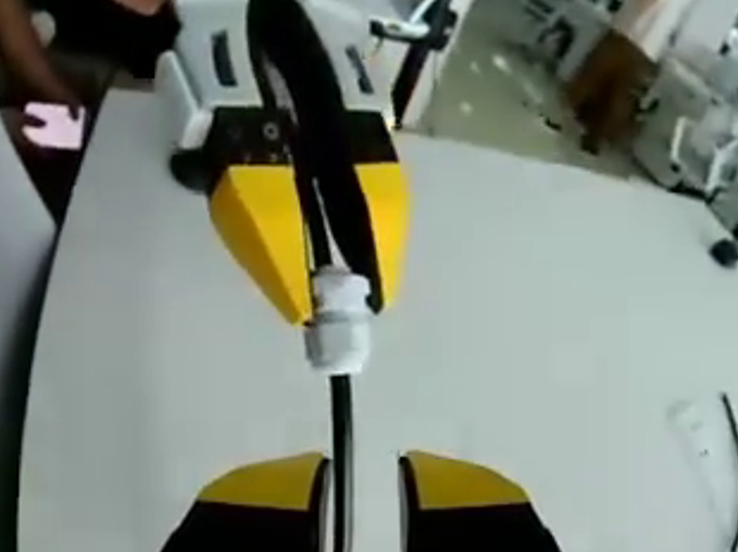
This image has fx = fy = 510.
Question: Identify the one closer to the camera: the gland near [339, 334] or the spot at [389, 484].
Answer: gland near [339, 334]

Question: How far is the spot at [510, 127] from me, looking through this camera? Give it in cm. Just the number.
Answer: 296.2

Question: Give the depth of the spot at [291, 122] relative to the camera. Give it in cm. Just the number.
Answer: 16.3

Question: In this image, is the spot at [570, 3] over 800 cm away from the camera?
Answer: No.

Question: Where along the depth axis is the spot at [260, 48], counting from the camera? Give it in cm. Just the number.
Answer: 17.3

